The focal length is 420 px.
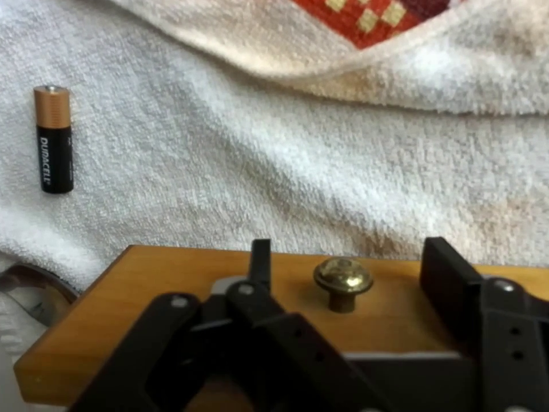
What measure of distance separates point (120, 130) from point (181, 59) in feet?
0.151

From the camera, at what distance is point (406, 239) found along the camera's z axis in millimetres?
186

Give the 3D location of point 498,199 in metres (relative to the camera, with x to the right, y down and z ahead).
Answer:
(0.092, -0.003, 0.172)

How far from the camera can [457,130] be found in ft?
0.537

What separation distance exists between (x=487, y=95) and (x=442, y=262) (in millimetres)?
64

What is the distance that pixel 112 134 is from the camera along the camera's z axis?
0.193 m

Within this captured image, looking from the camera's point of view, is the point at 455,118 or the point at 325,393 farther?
the point at 455,118

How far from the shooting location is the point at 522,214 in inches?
6.81

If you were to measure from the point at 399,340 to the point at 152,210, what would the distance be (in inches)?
5.00

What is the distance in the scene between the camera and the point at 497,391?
0.245 ft

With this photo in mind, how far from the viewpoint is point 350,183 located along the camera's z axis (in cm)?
18.0

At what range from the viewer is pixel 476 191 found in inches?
6.78

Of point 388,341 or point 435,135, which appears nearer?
point 388,341

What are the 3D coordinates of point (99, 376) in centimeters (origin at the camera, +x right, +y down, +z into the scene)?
(-3.7, 3.6, 8.8)

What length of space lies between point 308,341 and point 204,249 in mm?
107

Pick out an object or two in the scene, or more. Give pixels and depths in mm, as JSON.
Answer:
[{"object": "knob", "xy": [343, 277], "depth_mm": 153}]

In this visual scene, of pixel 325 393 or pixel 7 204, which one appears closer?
pixel 325 393

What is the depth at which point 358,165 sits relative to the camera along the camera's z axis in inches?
6.94
